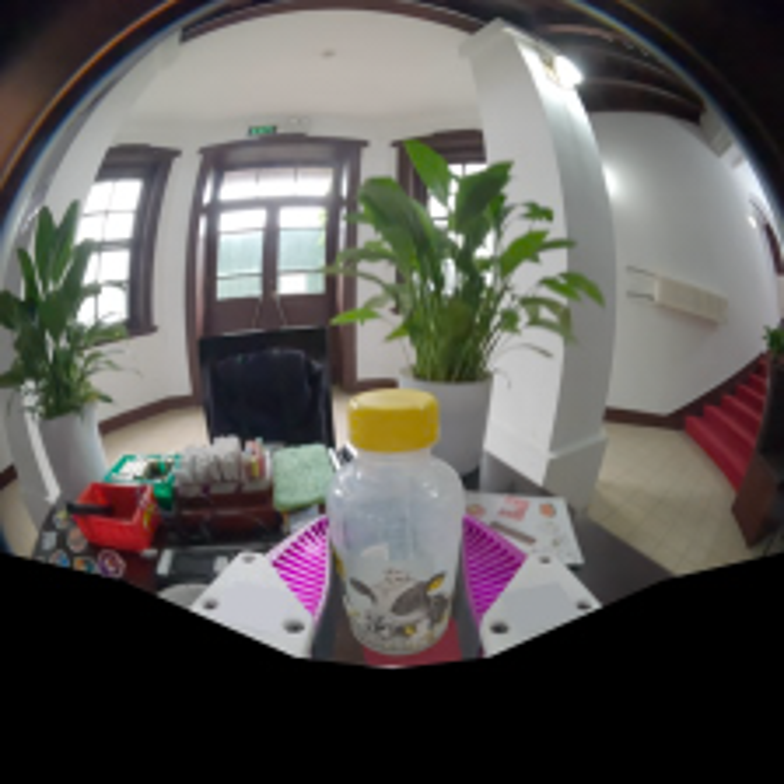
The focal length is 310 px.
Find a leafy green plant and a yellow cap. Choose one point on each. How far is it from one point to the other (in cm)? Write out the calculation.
Leafy green plant: at (446, 323), depth ≈ 41.8 cm
Yellow cap: at (386, 421), depth ≈ 9.4 cm
Difference in the image plane ≈ 12.8 cm
Depth difference = 41.8 - 9.4 = 32.4 cm
Straight-line distance = √(difference in the image plane² + depth difference²) = √(12.8² + 32.4²) = 34.8 cm
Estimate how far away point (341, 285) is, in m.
3.006
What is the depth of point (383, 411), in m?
0.094
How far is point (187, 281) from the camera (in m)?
2.443
